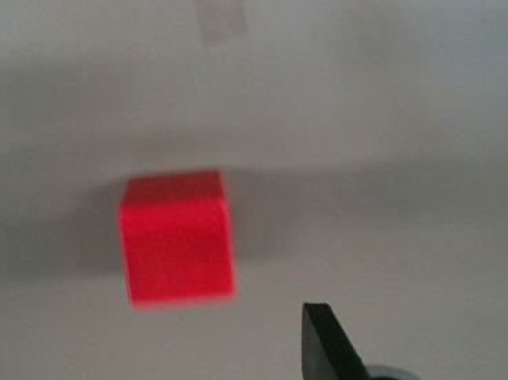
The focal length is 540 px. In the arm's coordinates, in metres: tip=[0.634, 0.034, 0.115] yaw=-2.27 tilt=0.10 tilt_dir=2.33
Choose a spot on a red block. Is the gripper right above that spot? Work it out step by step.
Red block: at (176, 235)
Going straight down, the gripper lands at: (158, 221)
Gap right in the picture ≈ 0.008 m
Gap up in the picture ≈ -0.006 m
Picture right, in the arm's axes = (cos(yaw), sin(yaw)) = (cos(-2.27), sin(-2.27)) = (-0.644, -0.765)
Picture up, in the arm's axes = (-sin(yaw), cos(yaw)) = (0.765, -0.644)
Move = gap right * picture right + gap up * picture up = 0.008 * (-0.644, -0.765) + (-0.006) * (0.765, -0.644) = (-0.010, -0.002) m
Goal = tip + move = (0.634, 0.034) + (-0.010, -0.002) = (0.624, 0.032) m
Distance to move = sqrt((-0.010)^2 + (-0.002)^2) = 0.010 m
Lined up (within 0.02 m)? 0.010 < 0.02, so yes
